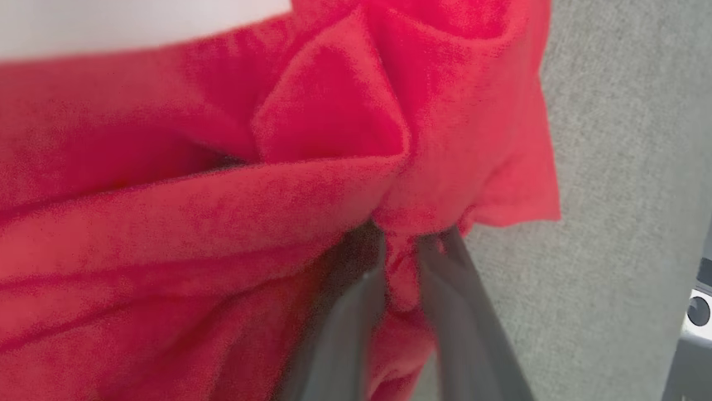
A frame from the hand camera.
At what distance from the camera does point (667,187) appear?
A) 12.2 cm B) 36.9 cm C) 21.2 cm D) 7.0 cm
A
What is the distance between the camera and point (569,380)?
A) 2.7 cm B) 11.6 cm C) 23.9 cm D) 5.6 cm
B
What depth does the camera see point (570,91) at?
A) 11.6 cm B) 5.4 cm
A
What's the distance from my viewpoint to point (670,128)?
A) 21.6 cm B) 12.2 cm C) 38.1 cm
B
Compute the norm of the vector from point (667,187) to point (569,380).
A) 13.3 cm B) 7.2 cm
B
